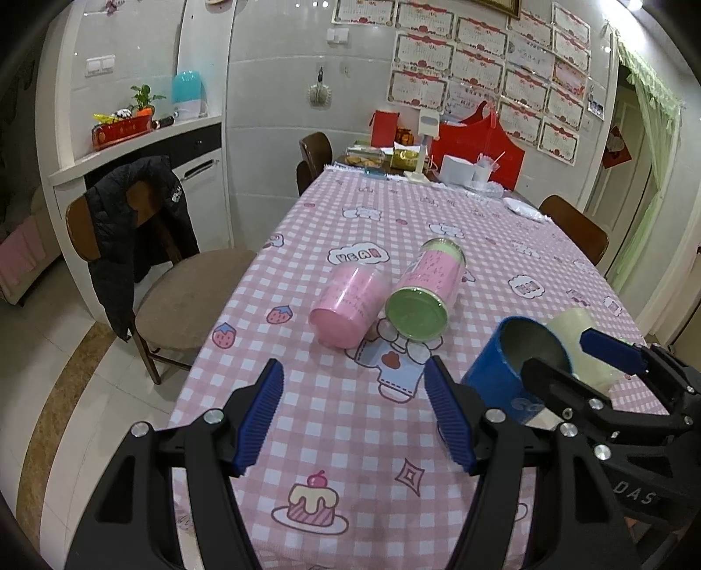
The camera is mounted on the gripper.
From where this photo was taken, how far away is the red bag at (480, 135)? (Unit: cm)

89.8

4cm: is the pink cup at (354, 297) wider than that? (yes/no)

yes

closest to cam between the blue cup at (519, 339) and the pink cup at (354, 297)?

blue cup

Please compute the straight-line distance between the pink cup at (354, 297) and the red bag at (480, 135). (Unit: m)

1.071

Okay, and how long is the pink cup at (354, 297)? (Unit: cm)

9.1

